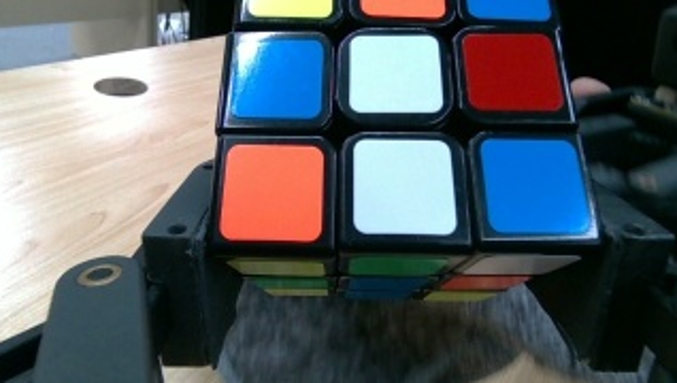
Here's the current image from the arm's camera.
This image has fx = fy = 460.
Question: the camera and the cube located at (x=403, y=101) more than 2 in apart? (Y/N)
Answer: Y

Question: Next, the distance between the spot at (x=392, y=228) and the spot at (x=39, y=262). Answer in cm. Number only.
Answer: 24.8

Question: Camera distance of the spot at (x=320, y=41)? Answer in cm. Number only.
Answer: 7.8

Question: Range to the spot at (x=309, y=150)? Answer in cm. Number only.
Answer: 7.3

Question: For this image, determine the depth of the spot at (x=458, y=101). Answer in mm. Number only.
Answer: 75

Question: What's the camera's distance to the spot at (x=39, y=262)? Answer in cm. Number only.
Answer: 24.7

